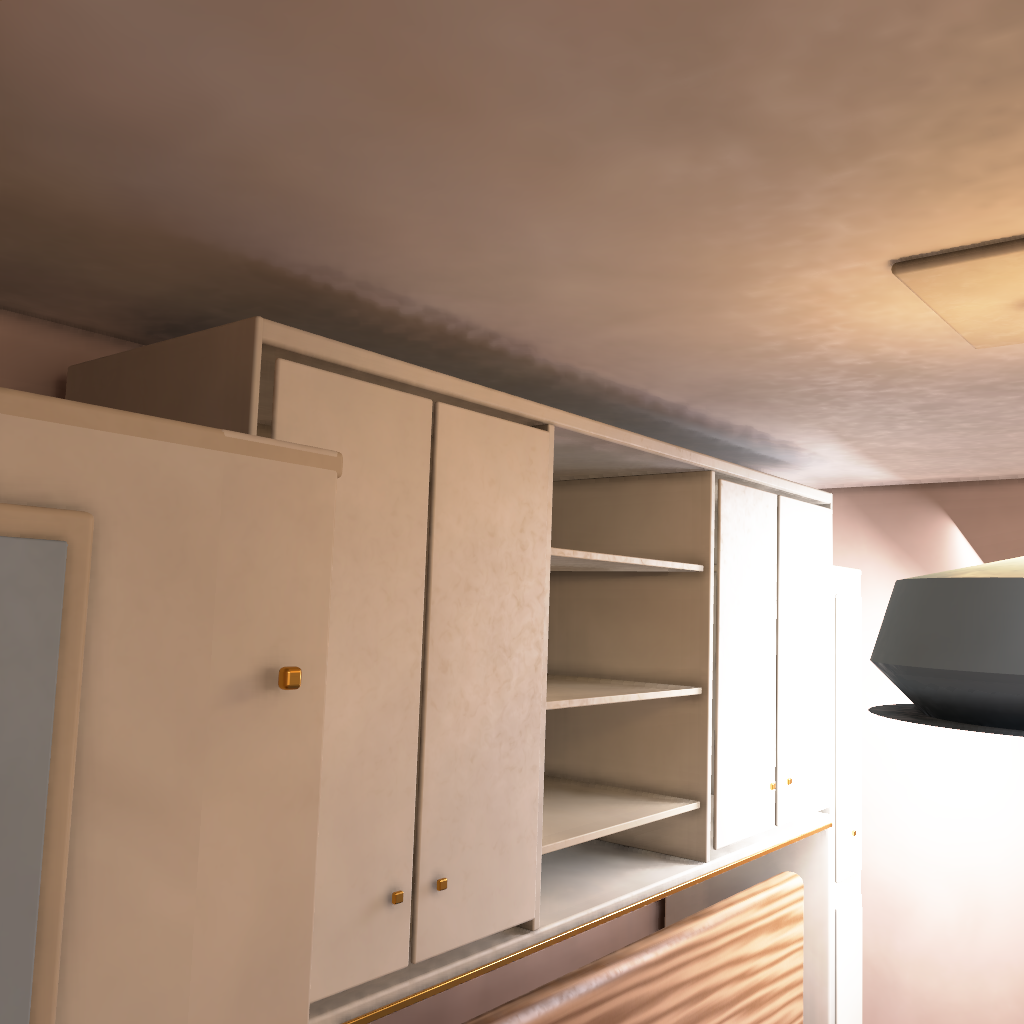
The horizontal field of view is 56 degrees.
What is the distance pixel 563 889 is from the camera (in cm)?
225.0

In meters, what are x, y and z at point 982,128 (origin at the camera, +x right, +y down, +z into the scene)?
(0.511, -0.416, 1.039)

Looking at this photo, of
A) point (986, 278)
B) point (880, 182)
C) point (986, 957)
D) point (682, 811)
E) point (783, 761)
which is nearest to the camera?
point (880, 182)

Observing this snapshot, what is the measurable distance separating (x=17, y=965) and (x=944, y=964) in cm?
350.9

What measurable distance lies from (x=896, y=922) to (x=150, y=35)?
383.4cm

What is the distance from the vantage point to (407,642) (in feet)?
5.51

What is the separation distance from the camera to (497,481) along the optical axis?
188.9 centimetres

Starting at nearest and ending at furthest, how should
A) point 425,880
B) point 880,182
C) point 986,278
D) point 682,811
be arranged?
1. point 880,182
2. point 986,278
3. point 425,880
4. point 682,811

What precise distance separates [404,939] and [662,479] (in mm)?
1489

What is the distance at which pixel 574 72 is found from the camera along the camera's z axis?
958 millimetres

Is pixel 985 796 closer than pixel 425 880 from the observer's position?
No

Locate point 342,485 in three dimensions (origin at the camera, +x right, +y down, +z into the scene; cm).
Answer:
(-27.9, -4.4, 157.6)

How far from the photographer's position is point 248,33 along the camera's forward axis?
910 mm

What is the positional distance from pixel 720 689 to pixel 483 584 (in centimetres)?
103.4

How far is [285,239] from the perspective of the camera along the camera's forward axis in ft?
4.69

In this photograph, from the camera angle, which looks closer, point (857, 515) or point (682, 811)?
point (682, 811)

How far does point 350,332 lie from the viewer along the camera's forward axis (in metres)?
1.91

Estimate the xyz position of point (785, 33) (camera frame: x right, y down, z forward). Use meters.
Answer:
(0.252, -0.441, 0.882)

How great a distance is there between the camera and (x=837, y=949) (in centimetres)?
318.9

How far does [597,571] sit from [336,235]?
1622mm

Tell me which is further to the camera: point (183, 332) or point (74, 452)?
point (183, 332)

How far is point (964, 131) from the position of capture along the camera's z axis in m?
1.05

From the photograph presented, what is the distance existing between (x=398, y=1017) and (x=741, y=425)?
1.87 metres
